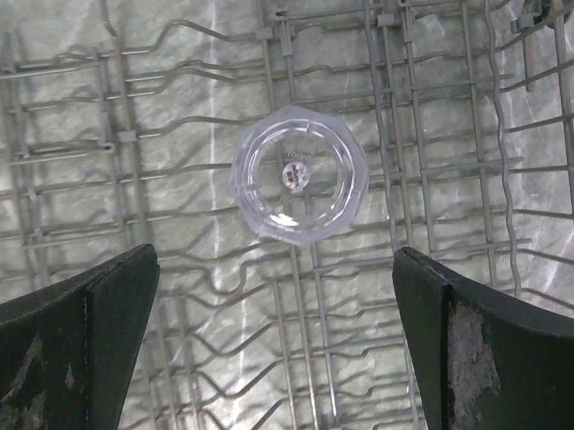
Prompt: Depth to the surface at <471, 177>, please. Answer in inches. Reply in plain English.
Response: Somewhere near 11.2in.

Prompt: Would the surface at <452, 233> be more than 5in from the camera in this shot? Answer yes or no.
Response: Yes.

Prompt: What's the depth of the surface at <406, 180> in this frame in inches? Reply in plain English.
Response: It's about 11.2in away.

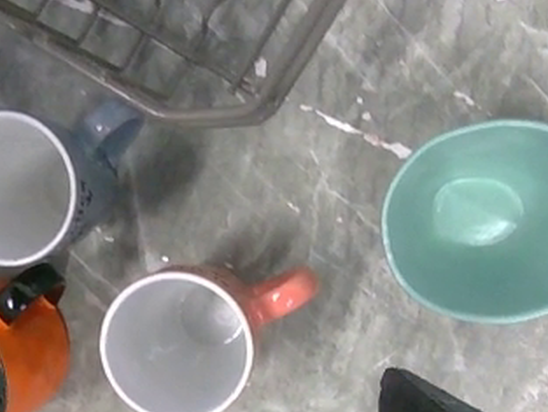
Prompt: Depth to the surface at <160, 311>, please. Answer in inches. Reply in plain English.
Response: Somewhere near 13.7in.

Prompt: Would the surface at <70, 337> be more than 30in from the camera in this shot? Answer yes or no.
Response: No.

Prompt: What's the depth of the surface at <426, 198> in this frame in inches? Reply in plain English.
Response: It's about 14.1in away.

